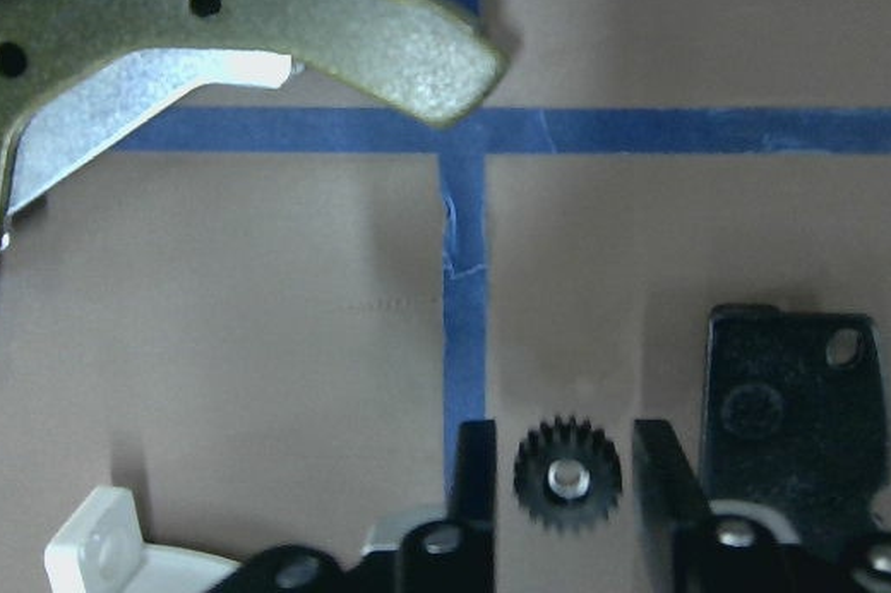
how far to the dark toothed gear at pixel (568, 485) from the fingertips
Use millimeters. 3
